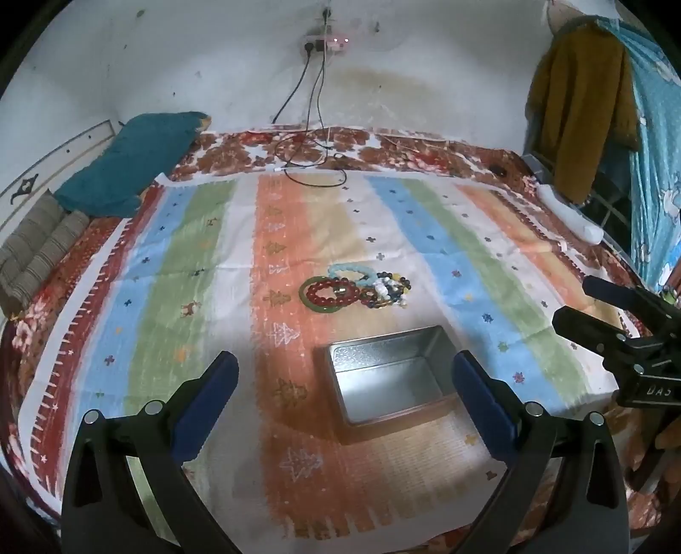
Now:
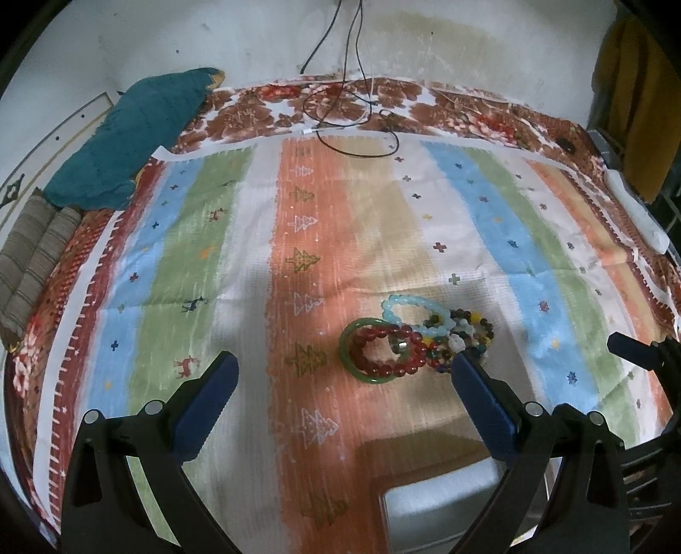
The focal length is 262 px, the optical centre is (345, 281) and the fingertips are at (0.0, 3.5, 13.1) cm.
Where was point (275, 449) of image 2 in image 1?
[254, 347]
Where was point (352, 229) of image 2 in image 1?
[309, 231]
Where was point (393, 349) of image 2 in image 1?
[336, 292]
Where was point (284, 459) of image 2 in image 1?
[260, 353]
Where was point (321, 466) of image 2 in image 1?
[287, 359]
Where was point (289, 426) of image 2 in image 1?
[265, 333]
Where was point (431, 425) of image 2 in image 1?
[365, 337]
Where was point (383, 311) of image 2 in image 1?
[329, 273]
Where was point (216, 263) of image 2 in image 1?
[213, 250]
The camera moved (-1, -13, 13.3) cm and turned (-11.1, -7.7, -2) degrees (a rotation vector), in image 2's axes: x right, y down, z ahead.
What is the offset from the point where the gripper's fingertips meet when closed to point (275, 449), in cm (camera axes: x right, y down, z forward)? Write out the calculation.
Match in image 1: (254, 347)
Lens distortion: too large to triangulate
Estimated depth ~ 19.7 cm
Right of the camera ~ -6.4 cm
Down from the camera ~ 15.3 cm
Offset = (right, down, depth) - fingertips = (-6.4, 15.3, 19.7) - (0.0, 3.5, 13.1) = (-6.4, 11.8, 6.6) cm
Is that point where the fingertips would close? no
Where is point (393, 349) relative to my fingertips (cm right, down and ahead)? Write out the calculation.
Match in image 1: (336, 292)
Lens distortion: small
With the camera's turn undone = (336, 292) rotated by (11.1, 7.7, 2) degrees = (372, 241)
Shift in y = 241 - 349 = -108 px
Pixels from centre = 241 - 281 = -40 px
Depth = (focal length * move down - pixels from centre * move ahead) / shift = (262 * (-13) - (-40) * 13.3) / (-108) = (-3406 - (-532)) / (-108) = -2874 / (-108) = 26.6 cm
Right of the camera ~ 5.1 cm
Down from the camera ~ 7.2 cm
Offset = (right, down, depth) - fingertips = (5.1, 7.2, 26.6) - (0.0, 3.5, 13.1) = (5.1, 3.7, 13.5) cm
Is that point where the fingertips would close? no
